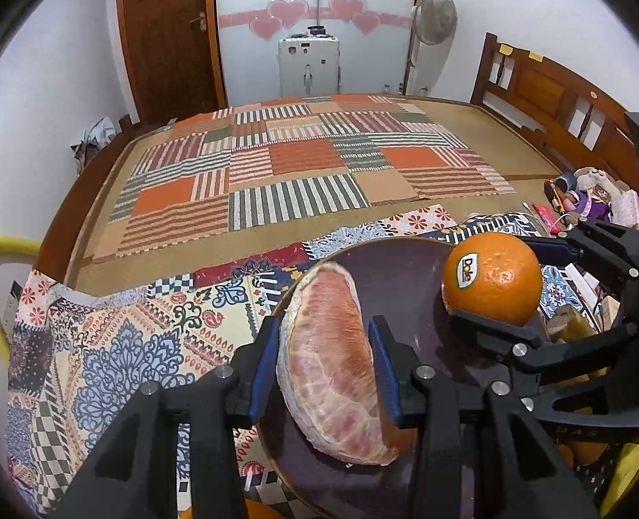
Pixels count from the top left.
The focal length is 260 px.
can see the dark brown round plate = YES
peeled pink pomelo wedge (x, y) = [332, 364]
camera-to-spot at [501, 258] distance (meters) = 0.115
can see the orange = YES
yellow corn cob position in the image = not in the image
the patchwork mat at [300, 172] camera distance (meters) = 0.596
